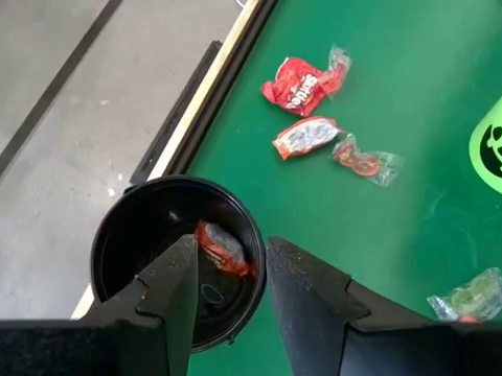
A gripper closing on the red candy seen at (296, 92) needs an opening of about 6.9 centimetres.
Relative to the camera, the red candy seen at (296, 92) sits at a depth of 42.1 centimetres.
